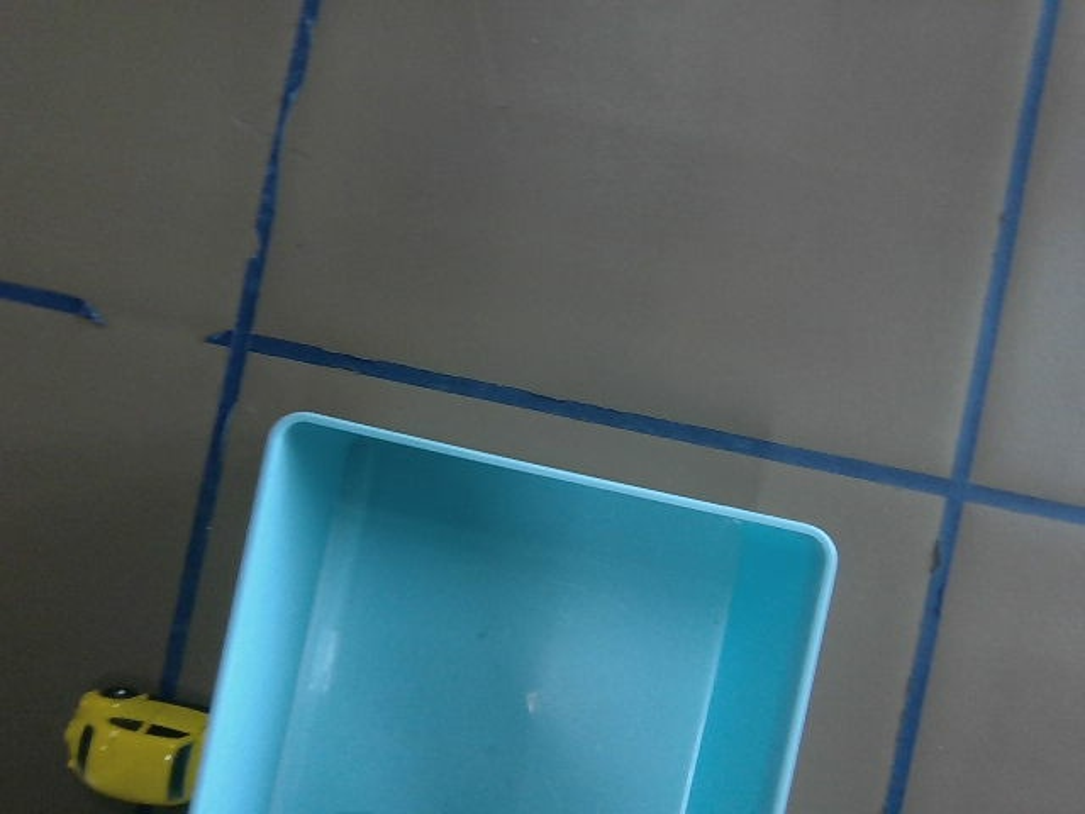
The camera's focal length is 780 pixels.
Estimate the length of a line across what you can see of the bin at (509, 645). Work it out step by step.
True span ~ 24.8 cm
Edges: (231, 609), (803, 730)
Apparent span = sqrt((803 - 231)**2 + (730 - 609)**2) = 585 px
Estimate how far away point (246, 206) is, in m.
0.44
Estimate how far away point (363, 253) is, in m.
0.44
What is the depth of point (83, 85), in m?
0.44
